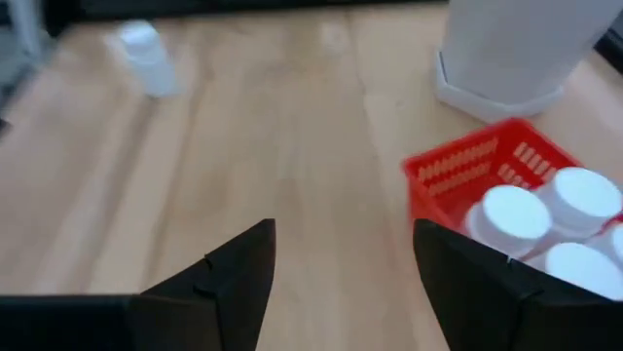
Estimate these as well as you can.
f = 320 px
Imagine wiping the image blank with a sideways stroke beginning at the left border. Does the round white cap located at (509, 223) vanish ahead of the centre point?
No.

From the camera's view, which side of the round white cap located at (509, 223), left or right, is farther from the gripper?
Right.

